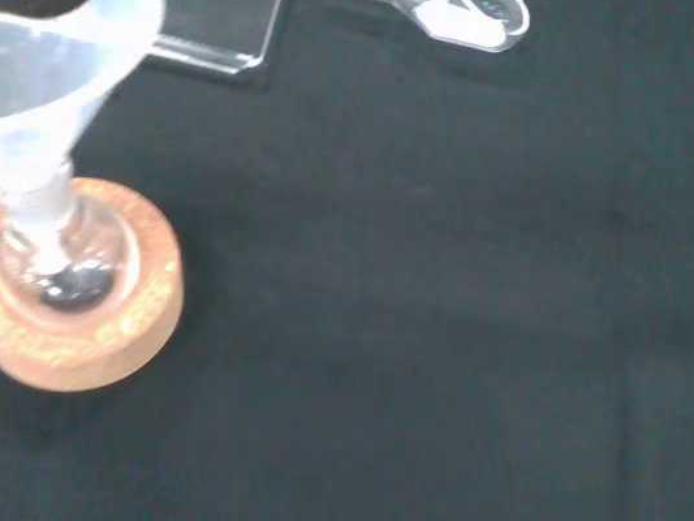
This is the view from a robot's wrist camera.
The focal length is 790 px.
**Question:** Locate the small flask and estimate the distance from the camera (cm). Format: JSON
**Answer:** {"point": [63, 253], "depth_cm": 27.8}

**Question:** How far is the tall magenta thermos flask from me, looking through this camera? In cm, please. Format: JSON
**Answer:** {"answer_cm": null}

